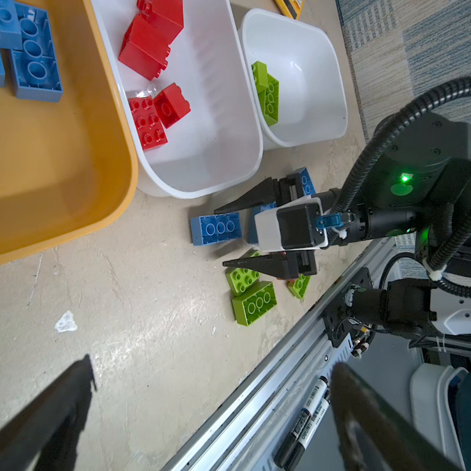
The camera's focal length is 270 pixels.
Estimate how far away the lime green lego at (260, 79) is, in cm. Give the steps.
Physical size ≈ 3.9 cm
Opposite edges: (257, 61), (263, 90)
Size in the image = √((263 - 257)² + (90 - 61)²) = 30 px
Distance from the camera = focal length · physical size / size in the image = 270 · 3.9 / 30 = 35.1 cm
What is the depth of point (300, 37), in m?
0.421
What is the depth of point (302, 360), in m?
0.440
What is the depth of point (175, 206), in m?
0.312
